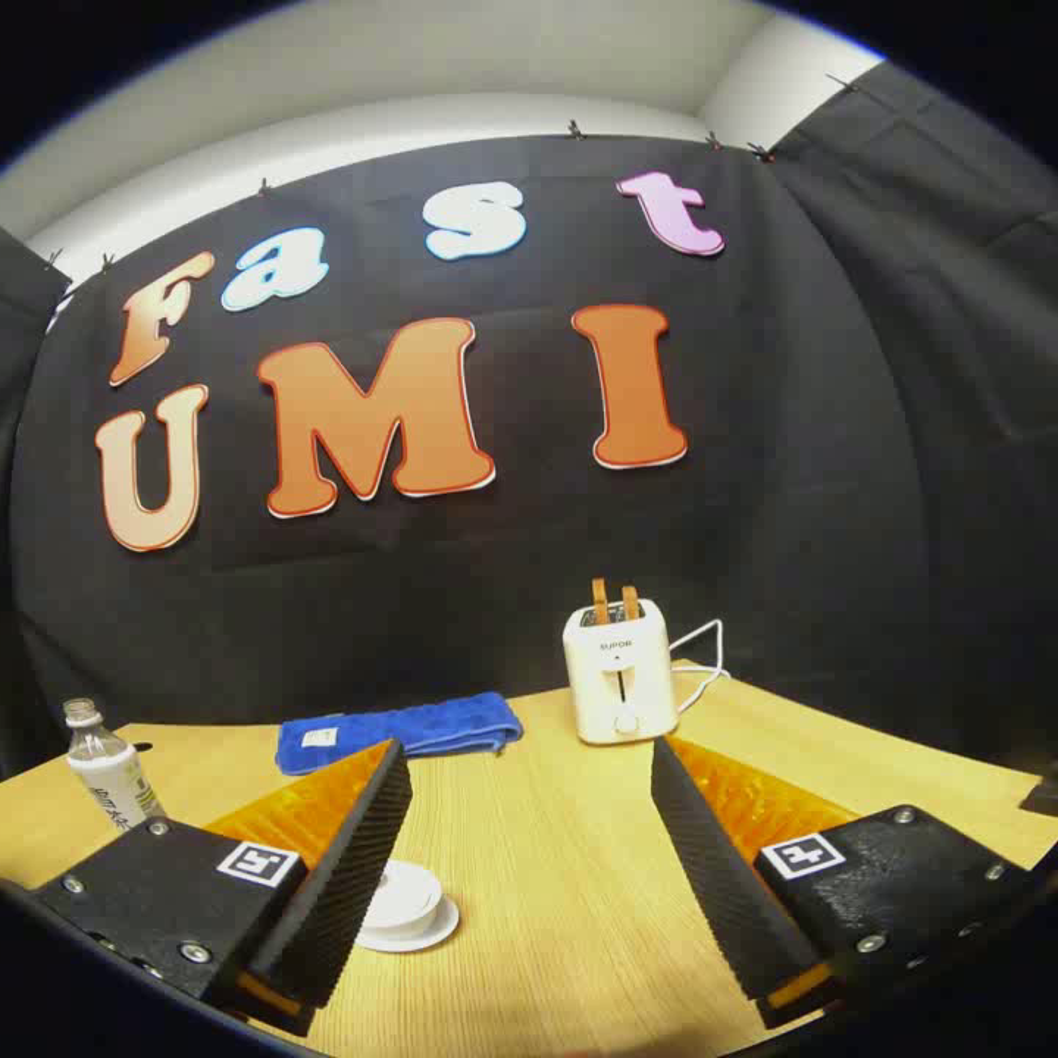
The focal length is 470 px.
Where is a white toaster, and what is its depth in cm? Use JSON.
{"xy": [617, 673], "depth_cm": 53.3}
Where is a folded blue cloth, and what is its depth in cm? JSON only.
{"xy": [400, 729], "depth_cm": 61.6}
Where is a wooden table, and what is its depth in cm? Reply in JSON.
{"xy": [531, 822], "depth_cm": 36.7}
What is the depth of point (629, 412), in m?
0.789
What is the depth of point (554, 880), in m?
0.264
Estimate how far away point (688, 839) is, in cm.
8.9
